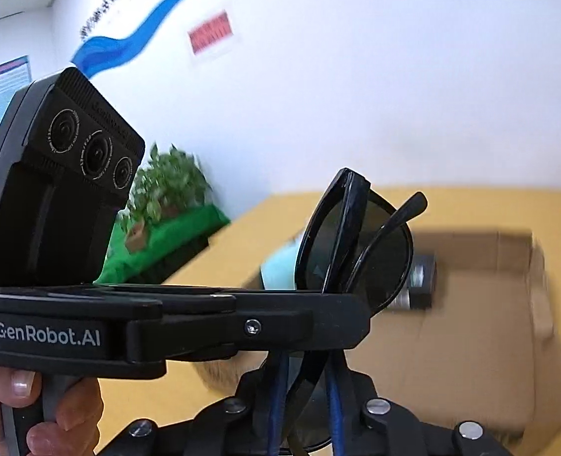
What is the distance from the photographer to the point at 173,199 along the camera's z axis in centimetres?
131.1

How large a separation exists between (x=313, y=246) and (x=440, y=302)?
396mm

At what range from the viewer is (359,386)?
0.084 m

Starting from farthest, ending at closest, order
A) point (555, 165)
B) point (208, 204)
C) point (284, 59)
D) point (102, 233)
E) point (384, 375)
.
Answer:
point (208, 204)
point (284, 59)
point (555, 165)
point (384, 375)
point (102, 233)

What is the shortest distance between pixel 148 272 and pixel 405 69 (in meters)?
1.223

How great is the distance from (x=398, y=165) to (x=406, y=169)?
1.18 inches

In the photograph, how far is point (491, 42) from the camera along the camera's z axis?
24.25 inches

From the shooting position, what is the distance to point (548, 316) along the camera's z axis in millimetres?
240

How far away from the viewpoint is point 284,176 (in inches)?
47.89

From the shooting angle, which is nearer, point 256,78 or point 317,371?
point 317,371

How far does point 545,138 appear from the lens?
642 millimetres

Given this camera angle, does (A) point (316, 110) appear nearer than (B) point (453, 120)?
No

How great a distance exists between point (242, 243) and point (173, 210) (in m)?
0.613

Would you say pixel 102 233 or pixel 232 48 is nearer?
pixel 102 233

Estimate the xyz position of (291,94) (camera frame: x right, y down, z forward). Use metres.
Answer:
(0.034, -0.488, 1.038)

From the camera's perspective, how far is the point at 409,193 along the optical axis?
2.984ft

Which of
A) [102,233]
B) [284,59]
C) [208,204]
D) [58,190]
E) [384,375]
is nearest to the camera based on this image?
[58,190]

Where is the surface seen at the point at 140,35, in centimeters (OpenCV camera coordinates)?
(-74.7, -102.5, 124.7)

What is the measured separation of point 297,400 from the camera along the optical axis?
0.334 ft

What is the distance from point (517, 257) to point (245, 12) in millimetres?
1180

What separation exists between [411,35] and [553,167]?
0.606 m

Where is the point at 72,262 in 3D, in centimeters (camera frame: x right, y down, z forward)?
(-8.0, 1.0, 9.6)

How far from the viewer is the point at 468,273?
45.7 centimetres
